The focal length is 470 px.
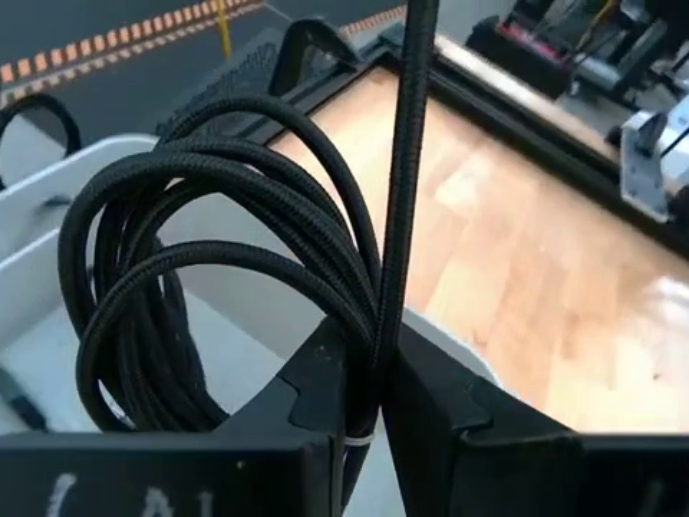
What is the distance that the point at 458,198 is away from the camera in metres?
0.39

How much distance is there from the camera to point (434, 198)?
0.38 metres

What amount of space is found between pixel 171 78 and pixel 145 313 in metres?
1.81

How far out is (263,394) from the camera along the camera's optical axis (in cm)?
6.8

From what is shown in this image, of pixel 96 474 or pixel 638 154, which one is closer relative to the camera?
pixel 96 474

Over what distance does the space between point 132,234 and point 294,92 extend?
30.3 centimetres

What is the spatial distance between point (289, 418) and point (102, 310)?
6.0cm

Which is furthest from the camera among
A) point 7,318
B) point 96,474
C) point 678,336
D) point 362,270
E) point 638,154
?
point 638,154

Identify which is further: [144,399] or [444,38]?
[444,38]

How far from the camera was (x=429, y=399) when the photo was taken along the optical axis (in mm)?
67

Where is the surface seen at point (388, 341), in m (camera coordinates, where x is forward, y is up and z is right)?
(0.089, -0.016, 0.008)

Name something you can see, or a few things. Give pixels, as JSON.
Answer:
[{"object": "black cable", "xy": [223, 259]}]

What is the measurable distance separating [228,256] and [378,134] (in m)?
0.34

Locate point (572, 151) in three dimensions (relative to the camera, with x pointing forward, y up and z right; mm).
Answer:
(500, 111, 236)

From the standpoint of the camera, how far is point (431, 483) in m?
0.07

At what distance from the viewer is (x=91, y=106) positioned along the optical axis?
1.43 meters

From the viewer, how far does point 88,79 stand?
1507 millimetres

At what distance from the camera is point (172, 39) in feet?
6.04
